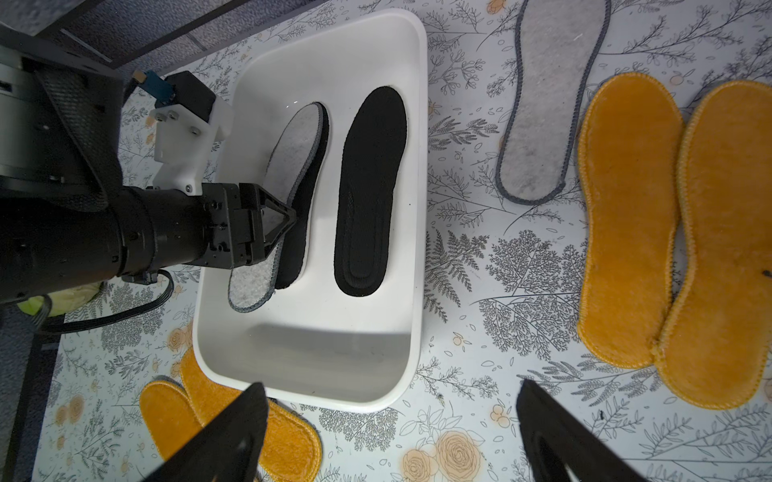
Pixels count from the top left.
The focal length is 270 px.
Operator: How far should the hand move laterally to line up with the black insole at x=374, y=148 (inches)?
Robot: With respect to the gripper tips, the lateral displacement of the black insole at x=374, y=148 is 0.8 in left.
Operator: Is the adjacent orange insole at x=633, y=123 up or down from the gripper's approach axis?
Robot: In gripper coordinates, the vertical direction toward the adjacent orange insole at x=633, y=123 is up.
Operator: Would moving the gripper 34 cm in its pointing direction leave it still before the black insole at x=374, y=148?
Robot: Nope.
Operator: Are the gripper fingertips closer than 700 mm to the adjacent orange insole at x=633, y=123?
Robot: Yep.
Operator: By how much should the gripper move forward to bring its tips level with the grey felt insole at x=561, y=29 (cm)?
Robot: To be level with the grey felt insole at x=561, y=29, the gripper must still advance 27.7 cm.
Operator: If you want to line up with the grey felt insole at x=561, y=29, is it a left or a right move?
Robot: For alignment with the grey felt insole at x=561, y=29, the direction of travel is right.
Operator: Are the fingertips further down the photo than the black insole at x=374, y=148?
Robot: Yep.
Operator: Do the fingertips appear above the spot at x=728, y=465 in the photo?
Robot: Yep.
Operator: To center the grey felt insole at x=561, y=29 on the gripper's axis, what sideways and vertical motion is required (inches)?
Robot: To center the grey felt insole at x=561, y=29 on the tool axis, the gripper moves 6.9 in right and 5.8 in up.
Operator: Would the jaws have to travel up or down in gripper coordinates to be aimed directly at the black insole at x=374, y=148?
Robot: In the gripper's own frame, pointing straight at the black insole at x=374, y=148 requires the gripper to move up.
